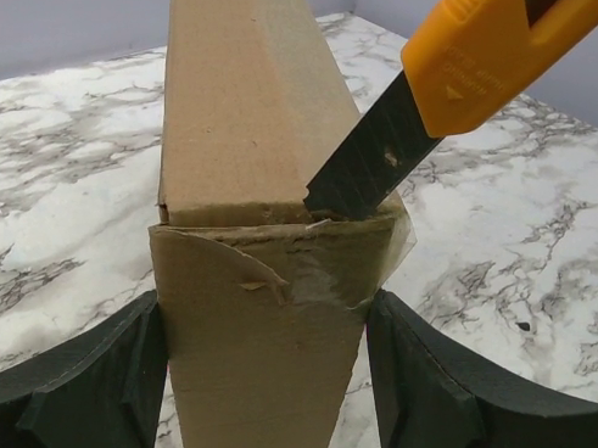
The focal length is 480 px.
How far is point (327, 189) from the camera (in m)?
0.12
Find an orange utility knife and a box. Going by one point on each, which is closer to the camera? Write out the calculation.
Orange utility knife: pixel (525, 3), depth ≈ 7.4 cm
Box: pixel (266, 289), depth ≈ 12.9 cm
Compare the depths: 7.4 < 12.9
Closer: orange utility knife
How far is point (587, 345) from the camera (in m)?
0.32
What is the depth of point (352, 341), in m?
0.15
